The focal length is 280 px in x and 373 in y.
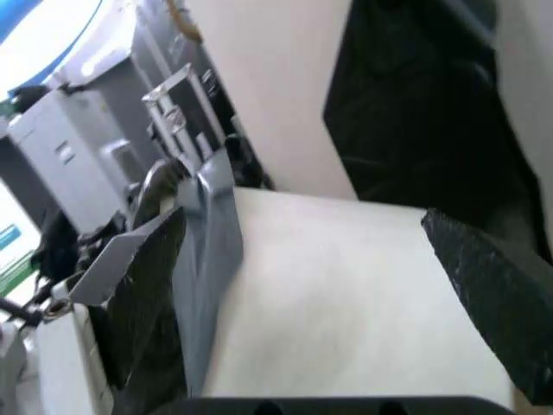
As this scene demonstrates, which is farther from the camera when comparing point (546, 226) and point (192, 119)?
point (192, 119)

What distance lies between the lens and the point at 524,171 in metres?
0.275

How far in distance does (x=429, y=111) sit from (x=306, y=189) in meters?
0.423

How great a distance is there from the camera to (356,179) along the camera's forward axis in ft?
1.625

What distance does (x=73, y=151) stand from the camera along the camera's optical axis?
4.714 feet

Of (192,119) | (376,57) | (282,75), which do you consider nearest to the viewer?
(376,57)

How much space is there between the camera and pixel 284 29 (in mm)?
558

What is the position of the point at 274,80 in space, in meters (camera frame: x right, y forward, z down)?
(0.003, 0.665, -0.228)

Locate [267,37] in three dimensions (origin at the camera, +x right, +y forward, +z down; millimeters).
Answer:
(-12, 609, -280)

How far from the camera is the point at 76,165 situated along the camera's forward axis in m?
1.456

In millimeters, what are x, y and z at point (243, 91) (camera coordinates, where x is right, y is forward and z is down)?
(-84, 794, -251)

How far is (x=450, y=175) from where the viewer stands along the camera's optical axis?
1.372ft

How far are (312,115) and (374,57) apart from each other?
0.223 metres

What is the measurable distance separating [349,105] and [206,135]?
37.17 inches

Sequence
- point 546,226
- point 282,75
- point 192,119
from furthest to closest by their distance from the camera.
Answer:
point 192,119
point 282,75
point 546,226

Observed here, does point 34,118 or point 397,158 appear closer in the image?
point 397,158

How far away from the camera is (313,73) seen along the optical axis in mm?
556

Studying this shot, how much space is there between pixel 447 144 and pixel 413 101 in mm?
67

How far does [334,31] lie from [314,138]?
8.23 inches

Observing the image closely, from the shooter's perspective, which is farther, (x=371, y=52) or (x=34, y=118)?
(x=34, y=118)

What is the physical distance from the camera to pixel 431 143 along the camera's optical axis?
1.353 ft

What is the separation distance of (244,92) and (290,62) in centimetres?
23.2

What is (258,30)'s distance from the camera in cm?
62.1
